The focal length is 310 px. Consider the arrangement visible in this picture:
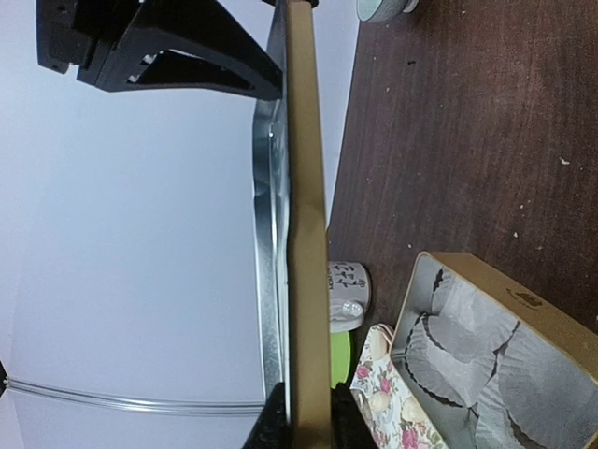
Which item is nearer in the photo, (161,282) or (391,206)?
(391,206)

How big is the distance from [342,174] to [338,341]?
30.1cm

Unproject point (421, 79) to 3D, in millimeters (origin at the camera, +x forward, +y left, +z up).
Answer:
(324, -137, 181)

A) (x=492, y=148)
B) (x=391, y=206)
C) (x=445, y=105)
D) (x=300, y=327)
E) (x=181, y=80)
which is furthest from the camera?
(x=391, y=206)

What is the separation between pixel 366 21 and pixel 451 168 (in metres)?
0.23

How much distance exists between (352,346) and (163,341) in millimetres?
496

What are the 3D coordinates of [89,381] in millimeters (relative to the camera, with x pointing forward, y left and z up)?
(696, 628, -426)

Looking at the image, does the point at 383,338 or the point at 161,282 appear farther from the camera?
the point at 161,282

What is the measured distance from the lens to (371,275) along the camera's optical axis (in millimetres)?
440

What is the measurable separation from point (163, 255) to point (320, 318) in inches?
24.74

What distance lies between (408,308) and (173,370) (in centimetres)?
70.3

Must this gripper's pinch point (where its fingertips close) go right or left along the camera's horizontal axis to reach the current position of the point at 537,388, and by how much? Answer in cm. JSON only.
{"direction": "right", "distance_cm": 15.5}

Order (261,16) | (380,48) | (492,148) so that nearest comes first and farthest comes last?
(492,148)
(380,48)
(261,16)

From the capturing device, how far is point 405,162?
366mm

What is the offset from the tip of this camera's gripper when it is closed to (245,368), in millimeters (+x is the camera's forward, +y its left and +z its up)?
(668, 159, -296)

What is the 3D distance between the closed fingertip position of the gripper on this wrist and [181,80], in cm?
12.9

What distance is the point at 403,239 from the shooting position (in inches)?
14.34

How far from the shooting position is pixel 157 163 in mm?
557

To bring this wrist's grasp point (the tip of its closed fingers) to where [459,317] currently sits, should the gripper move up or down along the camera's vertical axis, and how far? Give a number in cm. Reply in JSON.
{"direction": "down", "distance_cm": 2.2}

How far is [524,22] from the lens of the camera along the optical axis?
0.17 m

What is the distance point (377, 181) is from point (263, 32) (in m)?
0.36

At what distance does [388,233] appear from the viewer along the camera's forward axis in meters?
0.40

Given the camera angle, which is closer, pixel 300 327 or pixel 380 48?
pixel 300 327

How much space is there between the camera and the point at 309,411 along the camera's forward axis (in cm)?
7.0

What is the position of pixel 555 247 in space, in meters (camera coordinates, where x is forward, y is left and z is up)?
(0.166, -0.167, -0.009)

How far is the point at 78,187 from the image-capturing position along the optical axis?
1.760 feet

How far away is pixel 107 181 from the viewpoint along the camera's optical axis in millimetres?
547
